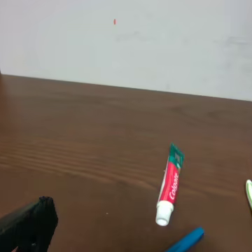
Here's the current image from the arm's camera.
Find the true width of the toothpaste seen at 169,185. Give it in cm.
Answer: 2.3 cm
Work out how far the razor seen at 186,240 is from the camera's viewpoint.
A) 13.2 cm
B) 46.3 cm
C) 24.7 cm
Answer: C) 24.7 cm
